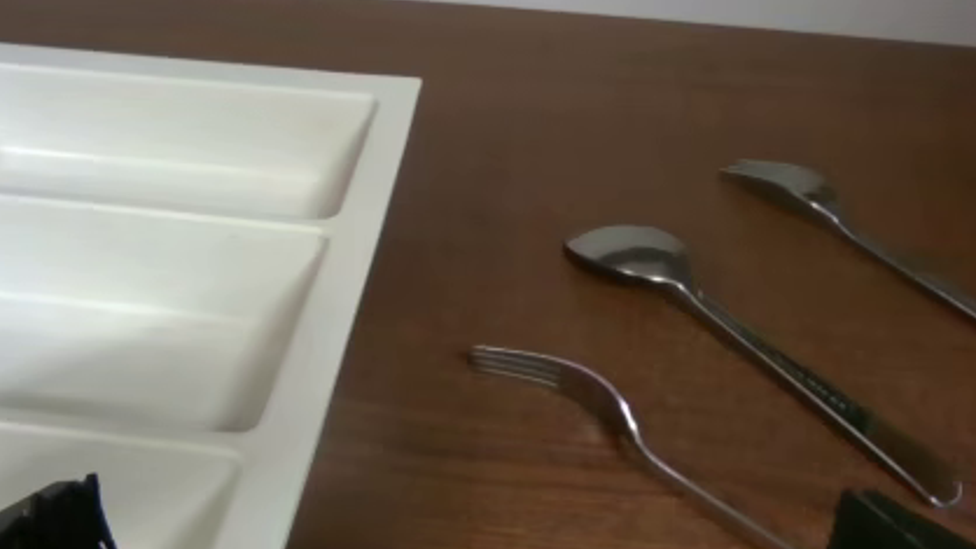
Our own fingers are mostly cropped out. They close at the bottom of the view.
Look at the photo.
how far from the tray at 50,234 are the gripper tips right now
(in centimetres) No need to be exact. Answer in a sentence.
The tray at 50,234 sits 27 cm from the gripper's fingertips.

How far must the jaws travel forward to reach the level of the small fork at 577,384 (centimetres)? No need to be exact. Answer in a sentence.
The forward offset of the small fork at 577,384 from the gripper's fingertips along the gripper's pointing direction is 18 cm.

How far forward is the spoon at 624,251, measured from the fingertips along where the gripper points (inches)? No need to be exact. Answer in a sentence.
For the fingertips to be even with the spoon at 624,251, the arm must advance 10 in.

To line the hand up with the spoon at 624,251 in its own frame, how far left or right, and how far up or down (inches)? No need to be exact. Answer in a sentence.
To center the spoon at 624,251 on the tool axis, the gripper moves 3 in to the right and 3 in down.

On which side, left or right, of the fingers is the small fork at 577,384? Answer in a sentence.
To center on the small fork at 577,384, the arm must translate right.

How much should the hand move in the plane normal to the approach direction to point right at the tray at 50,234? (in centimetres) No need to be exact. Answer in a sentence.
The alignment correction needed for the tray at 50,234 in the end effector's frame is 17 cm to the left and 5 cm down.

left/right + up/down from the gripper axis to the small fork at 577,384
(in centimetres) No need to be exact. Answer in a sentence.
The sideways and vertical offset from the gripper's axis to the small fork at 577,384 is 5 cm to the right and 11 cm down.

